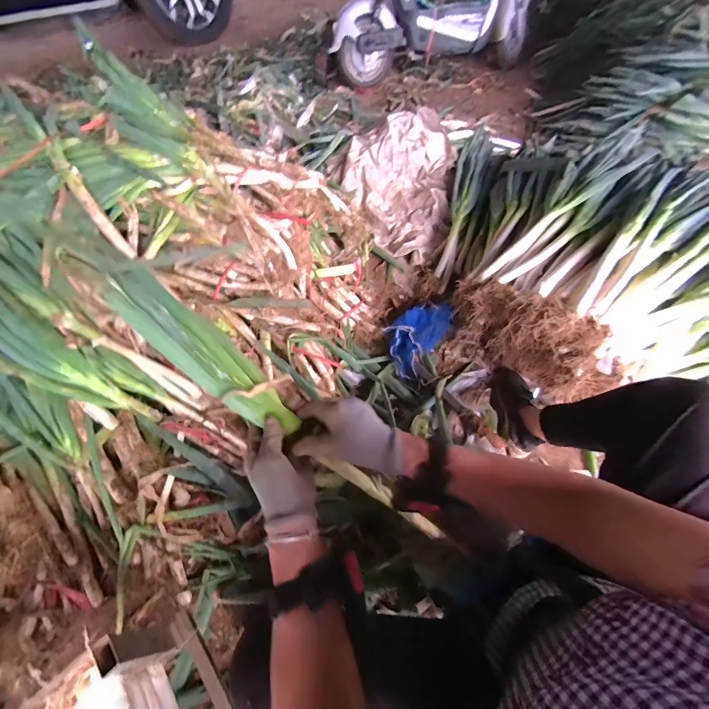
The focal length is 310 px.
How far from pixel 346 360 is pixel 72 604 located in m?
0.788

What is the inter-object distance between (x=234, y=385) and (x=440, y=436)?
54.8 centimetres

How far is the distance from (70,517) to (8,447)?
0.193 m

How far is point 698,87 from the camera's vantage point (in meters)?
1.319

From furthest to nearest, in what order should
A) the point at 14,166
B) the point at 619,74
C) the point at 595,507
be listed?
the point at 619,74
the point at 14,166
the point at 595,507

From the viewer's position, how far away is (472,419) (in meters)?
0.802

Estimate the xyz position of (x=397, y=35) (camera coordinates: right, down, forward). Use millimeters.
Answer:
(240, -1774, 1735)

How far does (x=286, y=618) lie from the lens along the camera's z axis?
0.294 meters

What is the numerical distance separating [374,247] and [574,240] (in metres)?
0.628

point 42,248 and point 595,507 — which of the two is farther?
point 42,248

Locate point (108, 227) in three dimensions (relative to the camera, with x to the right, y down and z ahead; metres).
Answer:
(-0.572, -0.295, 0.727)

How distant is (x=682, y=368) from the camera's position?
2.769ft

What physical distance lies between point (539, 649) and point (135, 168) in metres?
1.067

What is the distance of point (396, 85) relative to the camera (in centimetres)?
193.7

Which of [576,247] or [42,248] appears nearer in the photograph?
[42,248]

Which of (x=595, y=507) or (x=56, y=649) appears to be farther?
(x=56, y=649)

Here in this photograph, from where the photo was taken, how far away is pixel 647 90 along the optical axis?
1345mm

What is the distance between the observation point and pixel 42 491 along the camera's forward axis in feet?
2.189

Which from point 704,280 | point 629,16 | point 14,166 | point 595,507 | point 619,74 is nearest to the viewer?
point 595,507

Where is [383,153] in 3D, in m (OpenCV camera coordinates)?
(0.120, -0.832, 1.293)

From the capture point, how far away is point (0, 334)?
0.628 meters

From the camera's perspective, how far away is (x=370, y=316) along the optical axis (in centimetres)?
100.0

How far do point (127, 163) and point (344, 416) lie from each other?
33.50 inches
